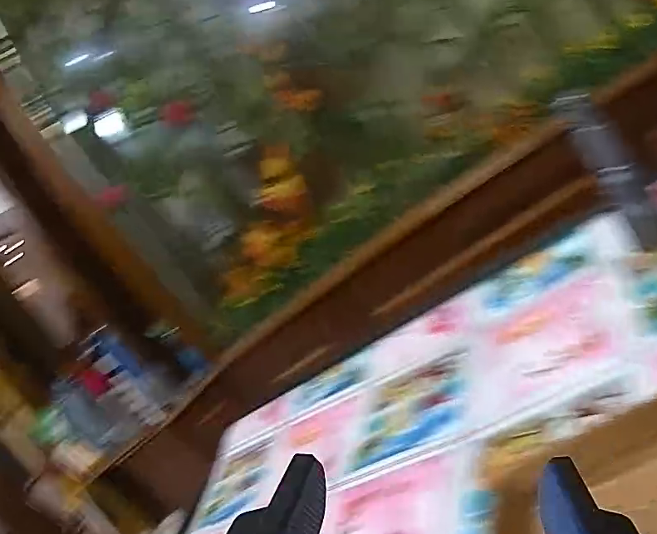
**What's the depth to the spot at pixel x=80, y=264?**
5.5 ft.

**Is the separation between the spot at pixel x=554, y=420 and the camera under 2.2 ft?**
Yes.

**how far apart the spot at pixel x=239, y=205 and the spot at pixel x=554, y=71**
3.1 ft.

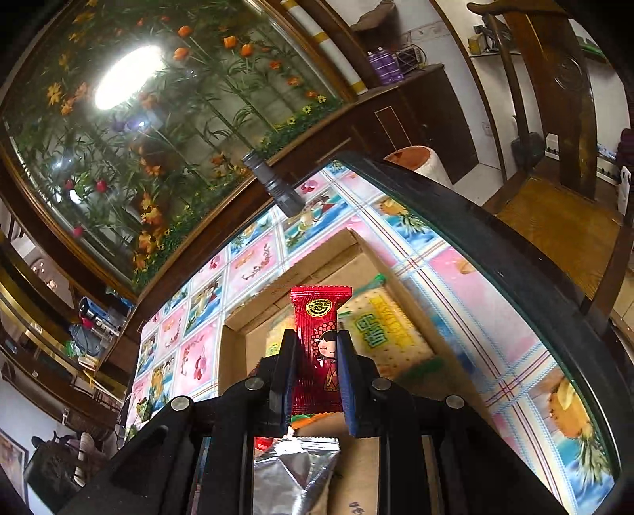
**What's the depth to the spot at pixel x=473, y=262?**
0.6 ft.

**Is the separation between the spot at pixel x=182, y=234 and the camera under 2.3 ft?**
No.

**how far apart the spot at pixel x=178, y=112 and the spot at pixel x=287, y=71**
2.0 ft.

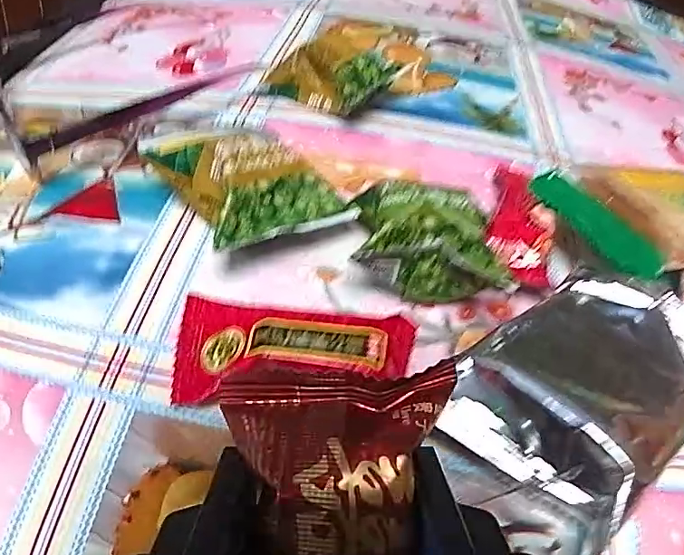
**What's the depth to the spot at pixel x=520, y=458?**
0.5 ft.

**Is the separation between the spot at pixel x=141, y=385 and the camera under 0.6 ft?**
Yes.

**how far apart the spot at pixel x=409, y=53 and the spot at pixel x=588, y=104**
0.4 ft.

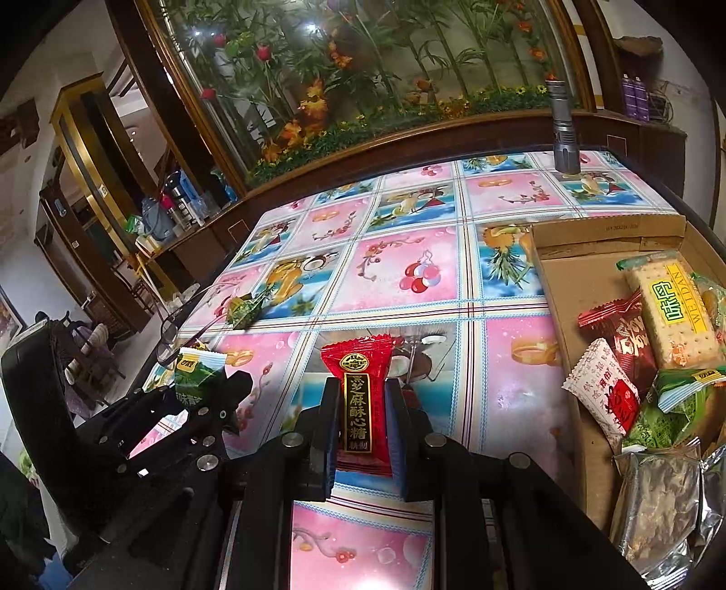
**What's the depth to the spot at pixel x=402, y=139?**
3.3 ft.

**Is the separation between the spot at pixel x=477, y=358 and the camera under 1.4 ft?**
Yes.

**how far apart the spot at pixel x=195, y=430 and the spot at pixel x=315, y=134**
4.4 ft.

